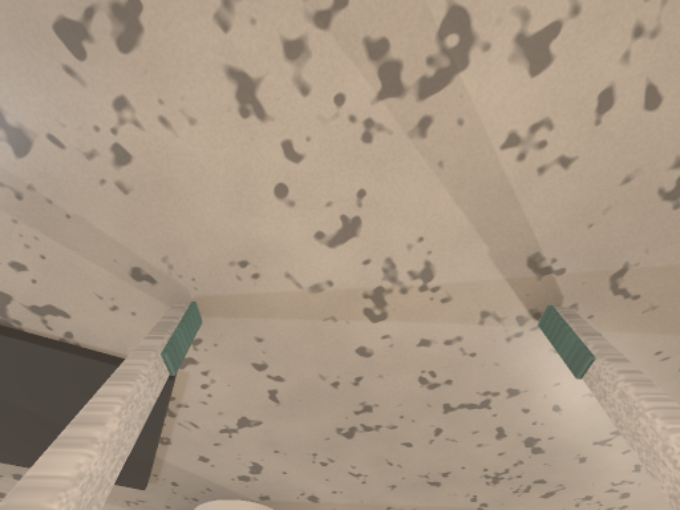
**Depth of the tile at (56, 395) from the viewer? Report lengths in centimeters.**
11.8cm.

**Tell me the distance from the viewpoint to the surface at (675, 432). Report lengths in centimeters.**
6.1cm.

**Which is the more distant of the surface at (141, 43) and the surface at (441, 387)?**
The surface at (441, 387).

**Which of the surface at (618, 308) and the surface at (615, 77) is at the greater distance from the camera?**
The surface at (618, 308).

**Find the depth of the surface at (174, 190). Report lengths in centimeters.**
7.9cm.

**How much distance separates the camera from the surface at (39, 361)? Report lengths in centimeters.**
10.8cm.

